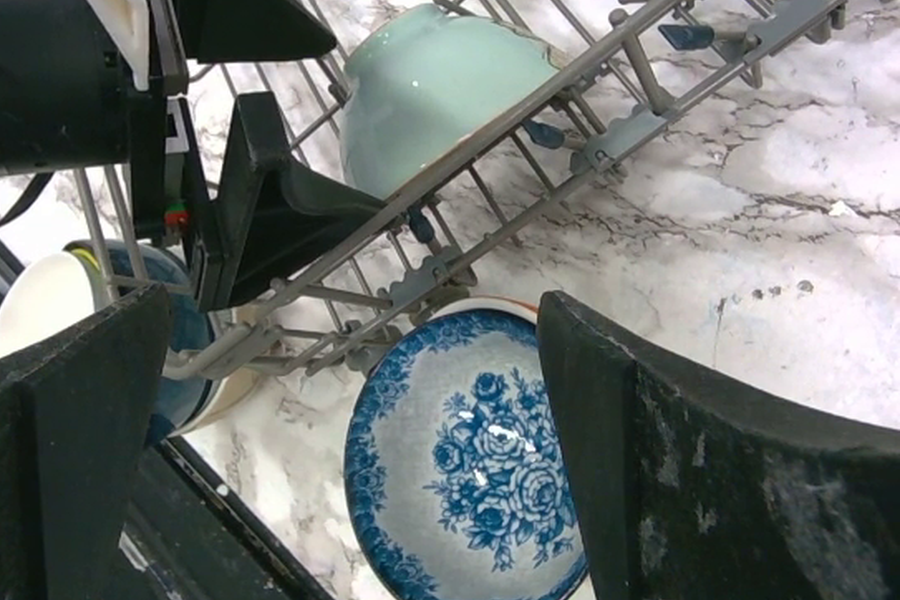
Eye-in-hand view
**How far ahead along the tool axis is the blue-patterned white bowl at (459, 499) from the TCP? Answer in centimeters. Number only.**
1.2

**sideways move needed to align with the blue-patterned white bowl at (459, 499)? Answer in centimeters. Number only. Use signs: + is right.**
4.4

